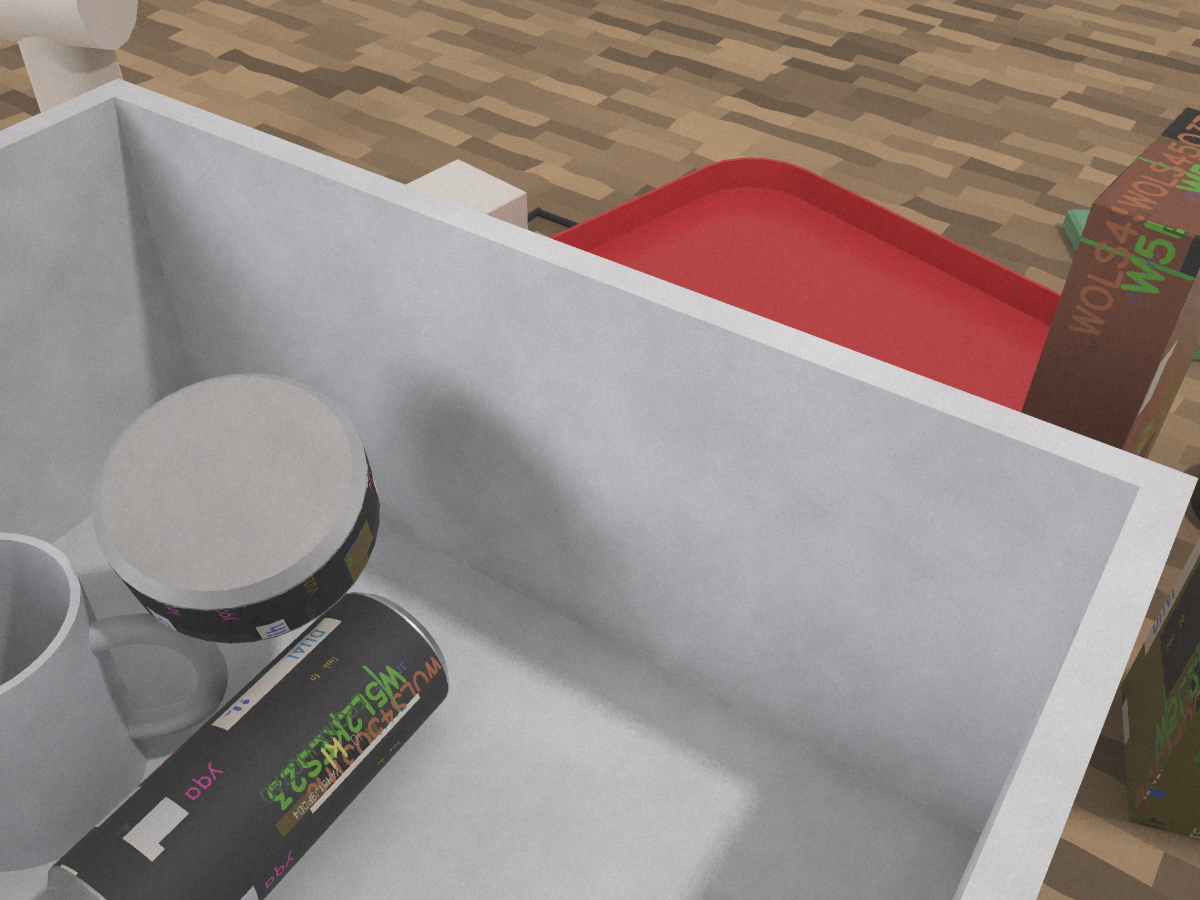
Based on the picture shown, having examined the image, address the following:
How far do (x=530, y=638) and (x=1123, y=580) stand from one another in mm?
249

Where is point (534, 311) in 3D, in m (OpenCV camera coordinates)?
(-0.021, -0.045, 0.375)

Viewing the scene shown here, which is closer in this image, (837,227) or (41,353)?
(41,353)

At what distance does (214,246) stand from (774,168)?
1.237 ft

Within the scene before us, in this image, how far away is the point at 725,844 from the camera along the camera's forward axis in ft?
1.301

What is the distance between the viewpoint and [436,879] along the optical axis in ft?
1.265

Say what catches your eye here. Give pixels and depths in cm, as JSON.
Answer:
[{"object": "can", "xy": [238, 507], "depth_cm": 35.6}, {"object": "box", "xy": [1129, 301], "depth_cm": 39.1}]

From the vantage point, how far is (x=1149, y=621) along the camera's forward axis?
476 mm

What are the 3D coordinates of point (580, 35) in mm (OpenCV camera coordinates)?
(-15, -321, 900)

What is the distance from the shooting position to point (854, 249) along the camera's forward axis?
675 mm

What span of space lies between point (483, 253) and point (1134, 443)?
26.2cm

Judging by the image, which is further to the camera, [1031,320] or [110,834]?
[1031,320]

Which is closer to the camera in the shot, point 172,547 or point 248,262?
point 172,547

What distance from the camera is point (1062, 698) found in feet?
0.791

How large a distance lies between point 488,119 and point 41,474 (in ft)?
1.393

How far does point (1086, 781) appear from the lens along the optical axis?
420mm

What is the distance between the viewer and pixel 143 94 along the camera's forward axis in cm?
43.8

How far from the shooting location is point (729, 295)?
63.8 cm
